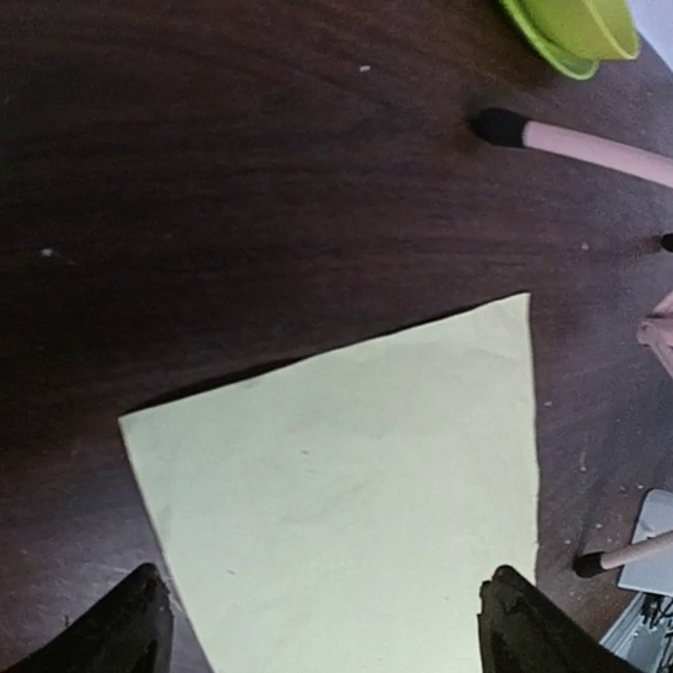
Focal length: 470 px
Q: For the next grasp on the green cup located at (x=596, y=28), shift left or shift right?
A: Easy: right.
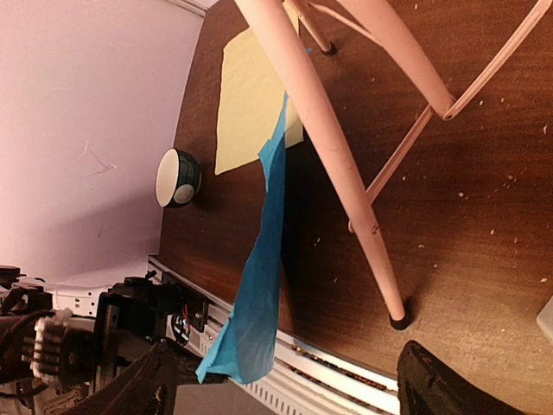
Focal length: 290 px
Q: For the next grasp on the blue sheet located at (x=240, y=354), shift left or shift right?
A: Easy: left.
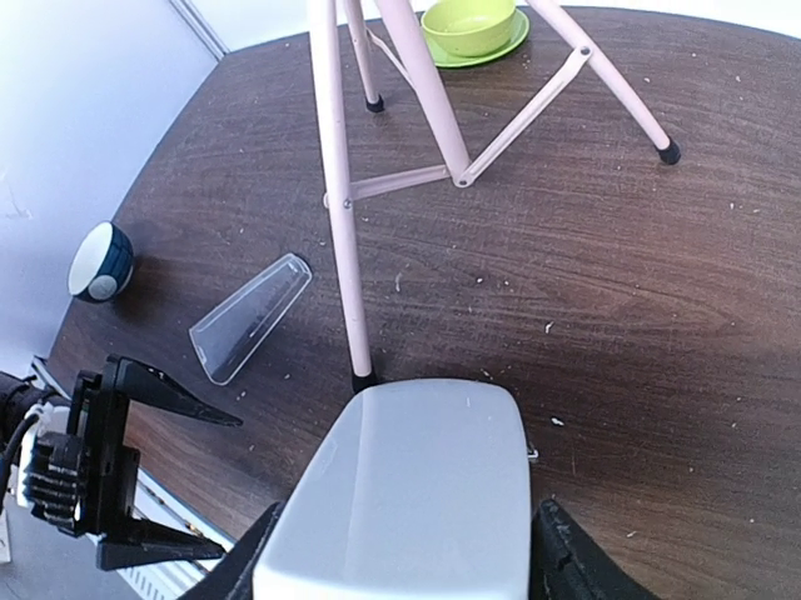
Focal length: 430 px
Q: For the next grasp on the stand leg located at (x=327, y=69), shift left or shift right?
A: Easy: left.
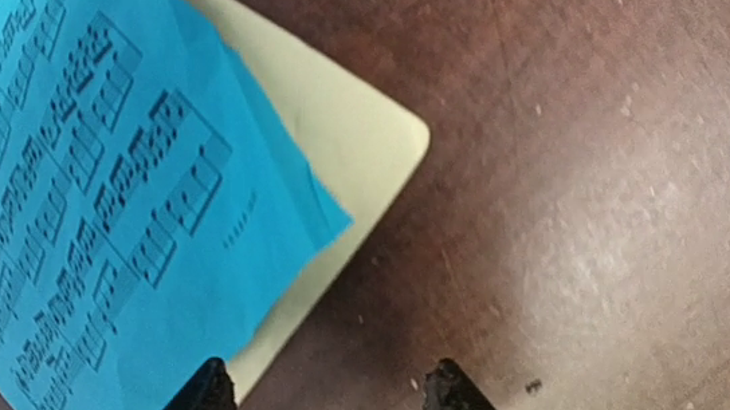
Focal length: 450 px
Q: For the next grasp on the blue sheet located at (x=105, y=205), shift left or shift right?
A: Easy: left.
